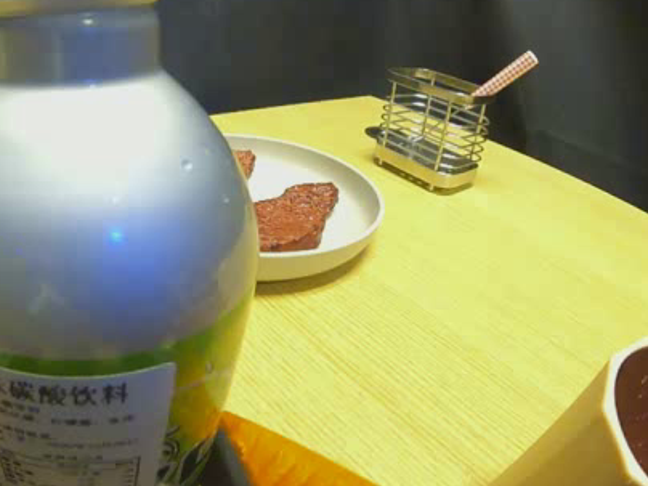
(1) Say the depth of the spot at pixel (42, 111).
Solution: 6.3 centimetres.
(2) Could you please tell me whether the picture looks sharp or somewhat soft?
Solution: The picture looks somewhat soft, with blurred fine details.
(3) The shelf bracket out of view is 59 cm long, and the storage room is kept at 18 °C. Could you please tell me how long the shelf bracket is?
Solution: It is 59 cm long.
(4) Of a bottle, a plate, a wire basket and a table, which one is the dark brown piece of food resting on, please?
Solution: Plate
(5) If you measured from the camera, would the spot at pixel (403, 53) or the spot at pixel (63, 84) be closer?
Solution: The spot at pixel (63, 84).
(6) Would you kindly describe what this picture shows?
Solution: A silver and green bottle stands in the foreground of a light wooden table, with a plate of brown food and a metal wire basket behind it.
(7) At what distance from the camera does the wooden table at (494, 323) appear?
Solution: 31.1 centimetres.
